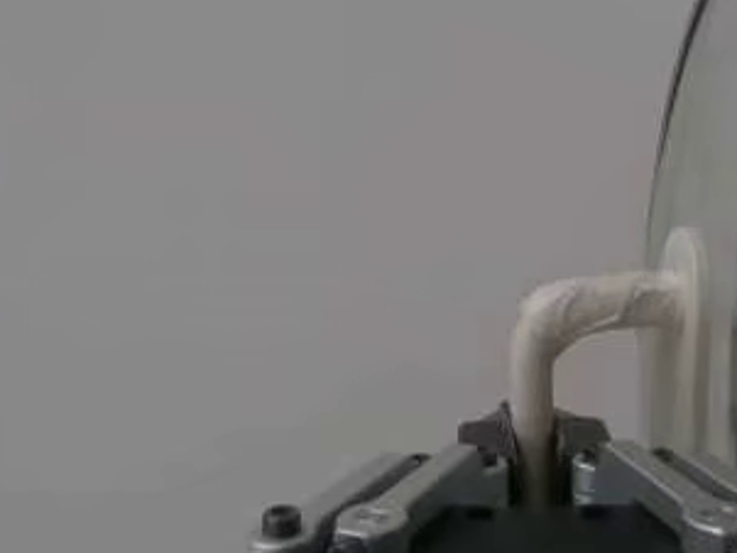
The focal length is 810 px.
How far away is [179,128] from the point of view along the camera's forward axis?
50.1 centimetres

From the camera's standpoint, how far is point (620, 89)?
0.485 m

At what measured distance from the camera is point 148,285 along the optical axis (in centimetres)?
50.6

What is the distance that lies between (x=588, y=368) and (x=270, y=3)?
11.81 inches

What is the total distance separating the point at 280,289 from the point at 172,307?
0.065 m

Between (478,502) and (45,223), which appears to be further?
(45,223)

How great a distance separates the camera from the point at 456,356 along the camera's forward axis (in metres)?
0.498

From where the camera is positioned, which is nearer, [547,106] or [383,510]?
[383,510]

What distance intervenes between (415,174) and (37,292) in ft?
0.770

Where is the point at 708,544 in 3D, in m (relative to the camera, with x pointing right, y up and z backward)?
(0.064, -0.051, -0.147)

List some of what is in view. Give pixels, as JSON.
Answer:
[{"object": "handle", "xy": [588, 311]}]

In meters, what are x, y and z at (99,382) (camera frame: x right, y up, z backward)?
(-0.158, -0.063, -0.510)

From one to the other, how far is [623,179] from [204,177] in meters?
0.257

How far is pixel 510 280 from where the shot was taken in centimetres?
49.5

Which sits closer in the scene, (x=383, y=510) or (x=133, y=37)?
(x=383, y=510)

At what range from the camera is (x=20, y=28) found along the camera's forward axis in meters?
0.504

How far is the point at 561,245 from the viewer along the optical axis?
0.492m

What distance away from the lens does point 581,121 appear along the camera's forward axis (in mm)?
487
